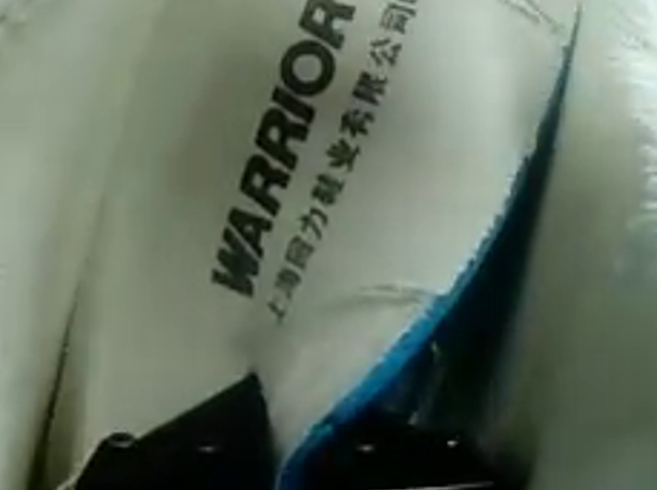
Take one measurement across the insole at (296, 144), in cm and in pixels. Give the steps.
True span ~ 5.8 cm
Opposite edges: (135, 82), (497, 221)
Span in pixels = sqrt((497 - 135)**2 + (221 - 82)**2) = 388 px
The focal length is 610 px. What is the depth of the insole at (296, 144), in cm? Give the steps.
Distance = focal length * true span / span in pixels = 610 * 5.8 / 388 = 9.1 cm
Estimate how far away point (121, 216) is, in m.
0.096
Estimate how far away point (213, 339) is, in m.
0.092
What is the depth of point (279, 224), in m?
0.089
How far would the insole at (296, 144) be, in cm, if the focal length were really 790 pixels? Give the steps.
Distance = focal length * true span / span in pixels = 790 * 5.8 / 388 = 11.8 cm
